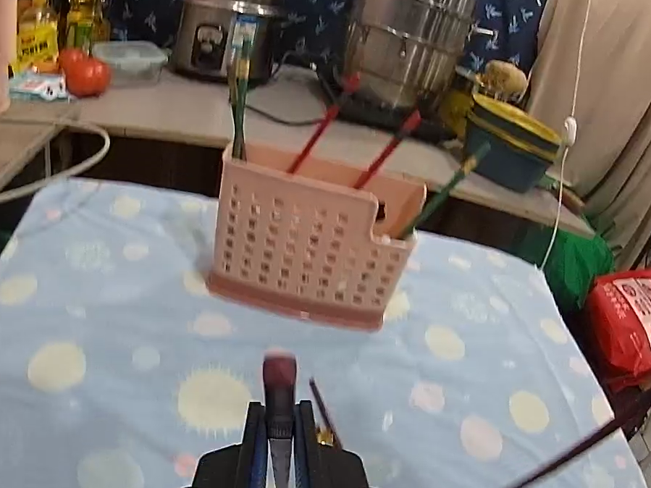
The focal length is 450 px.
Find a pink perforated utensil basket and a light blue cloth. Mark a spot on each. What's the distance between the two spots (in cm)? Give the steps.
Pink perforated utensil basket: pixel (300, 245), depth ≈ 40.1 cm
Light blue cloth: pixel (95, 369), depth ≈ 35.3 cm
Gap in the image plane ≈ 20.6 cm
Depth gap = 40.1 - 35.3 = 4.8 cm
Straight-line distance = √(gap in the image plane² + depth gap²) = √(20.6² + 4.8²) = 21.2 cm
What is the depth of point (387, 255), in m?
0.40
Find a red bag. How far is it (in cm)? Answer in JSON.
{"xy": [639, 313], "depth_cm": 87.0}
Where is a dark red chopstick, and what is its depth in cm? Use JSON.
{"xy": [316, 134], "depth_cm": 39.8}
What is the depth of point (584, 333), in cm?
98.5
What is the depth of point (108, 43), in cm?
84.5
